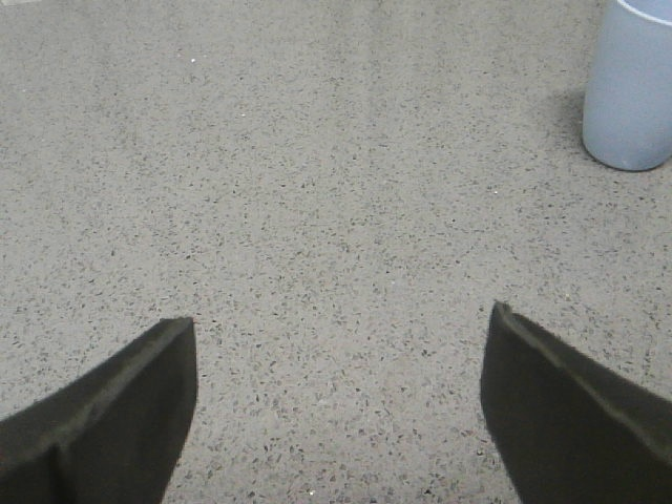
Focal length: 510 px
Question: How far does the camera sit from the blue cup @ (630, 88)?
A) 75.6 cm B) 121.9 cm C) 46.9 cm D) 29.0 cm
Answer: D) 29.0 cm

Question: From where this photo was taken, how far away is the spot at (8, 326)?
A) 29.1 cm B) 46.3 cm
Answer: A) 29.1 cm

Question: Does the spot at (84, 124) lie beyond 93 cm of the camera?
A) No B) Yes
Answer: A) No

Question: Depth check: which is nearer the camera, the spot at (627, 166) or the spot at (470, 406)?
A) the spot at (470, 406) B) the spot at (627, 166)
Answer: A) the spot at (470, 406)

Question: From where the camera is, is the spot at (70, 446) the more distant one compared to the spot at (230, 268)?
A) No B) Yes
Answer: A) No

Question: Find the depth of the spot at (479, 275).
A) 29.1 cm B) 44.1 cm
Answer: A) 29.1 cm

